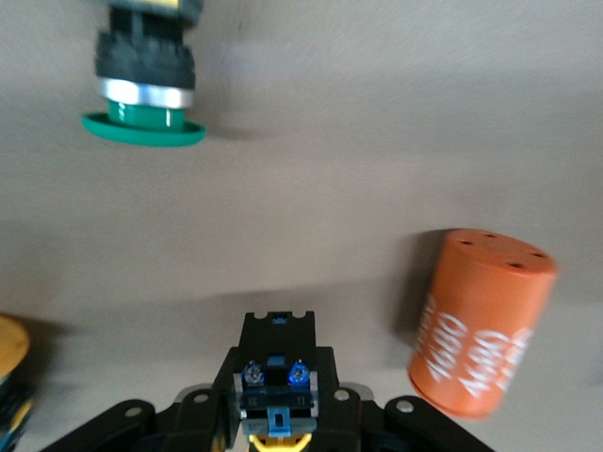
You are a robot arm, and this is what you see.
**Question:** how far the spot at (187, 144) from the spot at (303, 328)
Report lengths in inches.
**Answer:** about 3.1in

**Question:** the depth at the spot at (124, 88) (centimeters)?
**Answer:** about 10.7cm

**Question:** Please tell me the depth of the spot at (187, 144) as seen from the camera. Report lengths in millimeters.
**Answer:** about 120mm

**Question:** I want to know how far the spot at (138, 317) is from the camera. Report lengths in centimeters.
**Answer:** about 17.3cm

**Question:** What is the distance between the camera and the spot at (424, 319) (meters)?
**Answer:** about 0.178m

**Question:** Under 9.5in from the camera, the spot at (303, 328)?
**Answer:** yes

